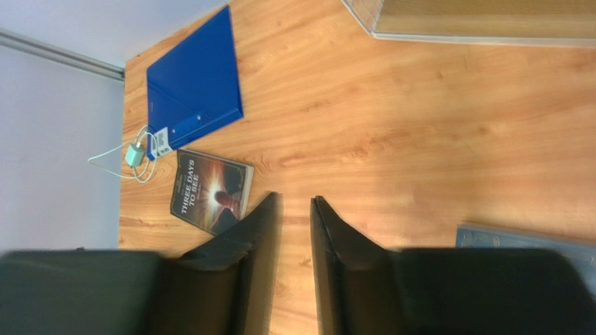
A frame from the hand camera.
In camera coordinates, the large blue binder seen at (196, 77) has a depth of 25.0 inches.
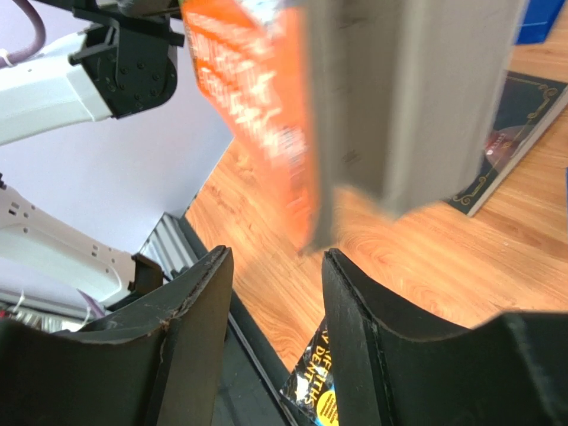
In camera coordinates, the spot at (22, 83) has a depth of 11.2 inches.
